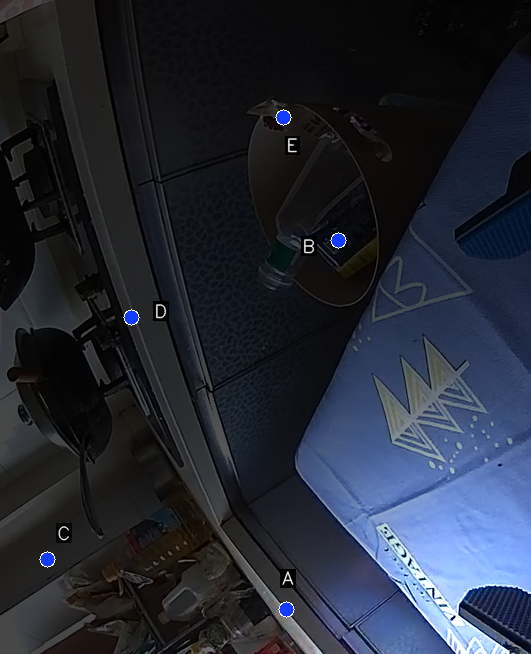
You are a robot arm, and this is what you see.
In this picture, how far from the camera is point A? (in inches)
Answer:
approximately 33.2 inches
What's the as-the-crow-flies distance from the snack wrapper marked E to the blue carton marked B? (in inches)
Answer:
approximately 4.8 inches
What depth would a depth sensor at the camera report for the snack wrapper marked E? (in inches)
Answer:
approximately 15.7 inches
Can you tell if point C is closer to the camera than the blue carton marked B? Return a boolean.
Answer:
false
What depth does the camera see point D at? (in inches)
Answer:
approximately 25.4 inches
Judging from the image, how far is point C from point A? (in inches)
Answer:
approximately 31.8 inches
